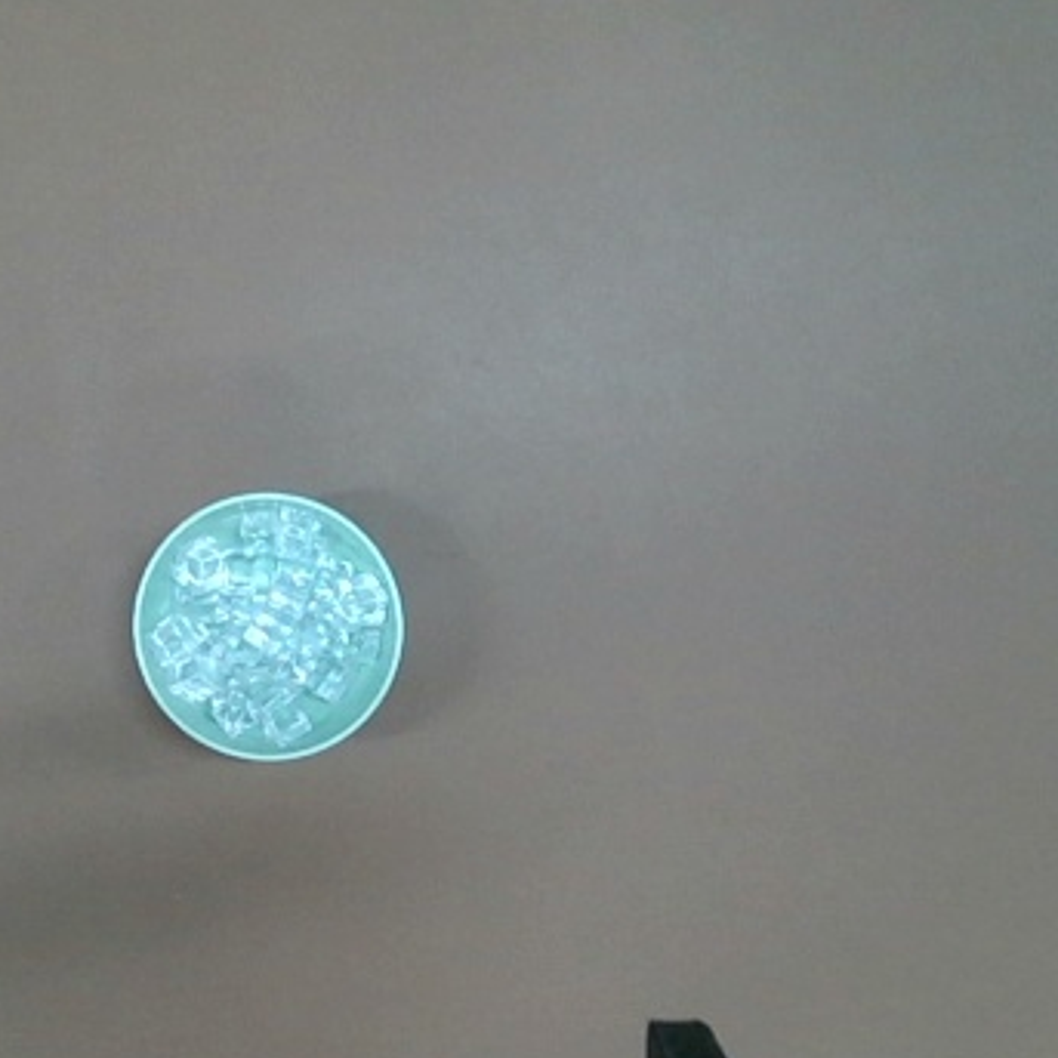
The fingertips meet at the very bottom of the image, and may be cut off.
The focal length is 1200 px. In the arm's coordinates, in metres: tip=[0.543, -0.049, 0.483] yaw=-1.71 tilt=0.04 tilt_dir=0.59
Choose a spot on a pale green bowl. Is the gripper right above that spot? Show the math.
Pale green bowl: at (343, 717)
Going straight down, the gripper lands at: (367, 653)
Offset right in the image: about -0.012 m
Offset up in the image: about -0.032 m
Image right, in the arm's axes = (cos(yaw), sin(yaw)) = (cos(-1.71), sin(-1.71)) = (-0.139, -0.990)
Image up, in the arm's axes = (-sin(yaw), cos(yaw)) = (0.990, -0.139)
Move = offset right * image right + offset up * image up = -0.012 * (-0.139, -0.990) + (-0.032) * (0.990, -0.139) = (-0.030, 0.016) m
Goal = tip + move = (0.543, -0.049) + (-0.030, 0.016) = (0.513, -0.033) m
Length of the move = sqrt((-0.030)^2 + 0.016^2) = 0.034 m
Lined up (within 0.02 m)? 0.034 >= 0.02, so no
